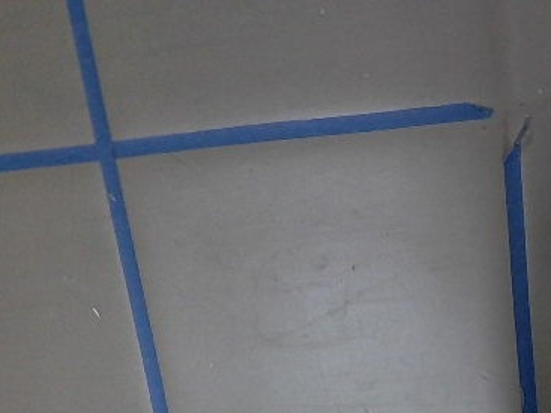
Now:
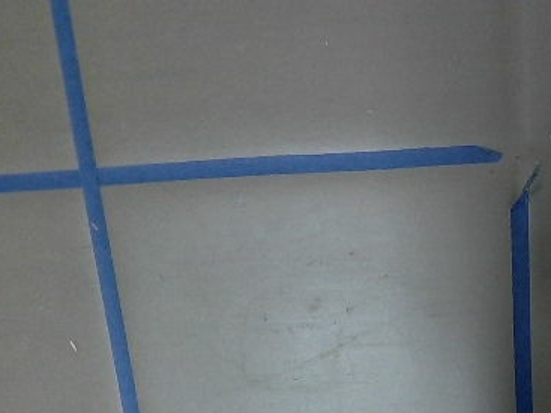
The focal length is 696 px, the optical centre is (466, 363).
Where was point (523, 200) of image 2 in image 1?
[515, 153]
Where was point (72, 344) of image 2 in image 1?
[95, 311]
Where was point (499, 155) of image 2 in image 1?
[490, 111]
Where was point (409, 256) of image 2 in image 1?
[409, 212]
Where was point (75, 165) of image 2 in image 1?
[92, 140]
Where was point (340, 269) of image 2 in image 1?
[344, 228]
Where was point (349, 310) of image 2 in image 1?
[354, 267]
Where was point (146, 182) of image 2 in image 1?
[158, 153]
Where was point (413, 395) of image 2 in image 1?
[419, 347]
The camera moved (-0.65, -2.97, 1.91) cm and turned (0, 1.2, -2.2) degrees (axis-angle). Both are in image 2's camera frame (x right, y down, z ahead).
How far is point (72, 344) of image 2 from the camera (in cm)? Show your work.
Match in image 1: (95, 311)
Lens distortion: small
Corrected for the turn = (95, 311) rotated by (0, -1.2, 2.2) degrees = (78, 296)
Shift in y = 296 - 344 = -48 px
Pixels from centre = 296 - 363 = -67 px
Depth = (focal length × move down - pixels from centre × move ahead) / shift = (696 × (-2.97) - (-67) × 1.91) / (-48) = (-2067.12 - (-127.97)) / (-48) = -1939.15 / (-48) = 40.4 cm
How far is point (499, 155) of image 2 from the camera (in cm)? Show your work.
Match in image 1: (490, 111)
Lens distortion: small
Corrected for the turn = (490, 111) rotated by (0, -1.2, 2.2) degrees = (485, 112)
Shift in y = 112 - 155 = -43 px
Pixels from centre = 112 - 363 = -251 px
Depth = (focal length × move down - pixels from centre × move ahead) / shift = (696 × (-2.97) - (-251) × 1.91) / (-43) = (-2067.12 - (-479.41)) / (-43) = -1587.71 / (-43) = 36.9 cm
